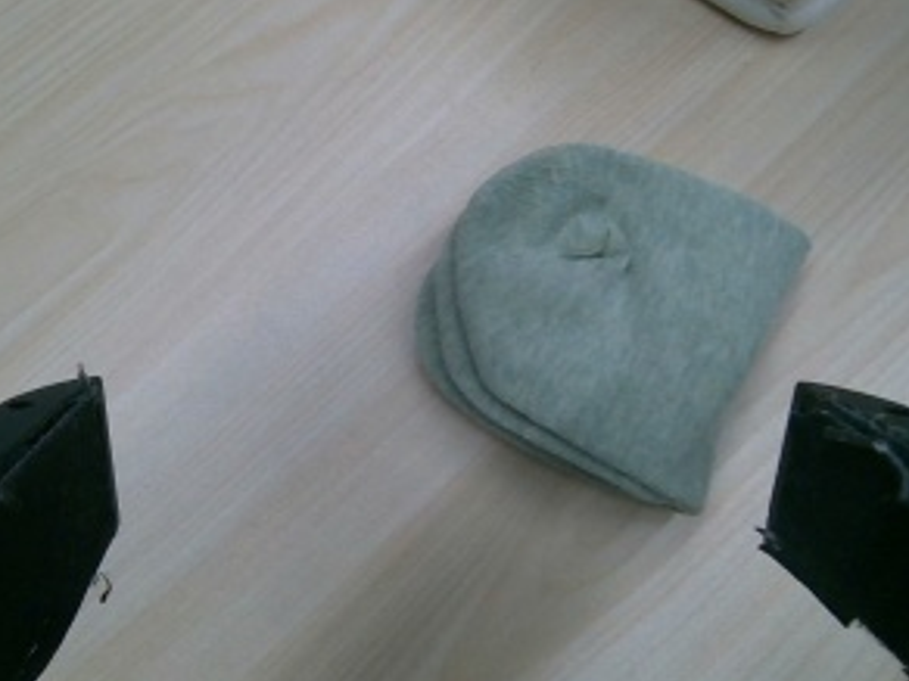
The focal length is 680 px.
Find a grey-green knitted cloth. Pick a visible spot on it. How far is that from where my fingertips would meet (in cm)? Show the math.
Where the fingertips would meet: at (437, 412), depth ≈ 11.4 cm
Grey-green knitted cloth: at (611, 278), depth ≈ 16.9 cm
Forward = object depth - fingertip depth = 16.9 - 11.4 = 5.5 cm
Right of the fingertips ≈ 4.8 cm
Down from the fingertips ≈ -3.0 cm
Distance = √(forward² + right² + down²) = √(5.5² + 4.8² + (-3.0)²) = 7.9 cm
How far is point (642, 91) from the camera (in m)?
0.209
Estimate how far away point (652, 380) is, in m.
0.158
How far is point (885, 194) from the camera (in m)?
0.192
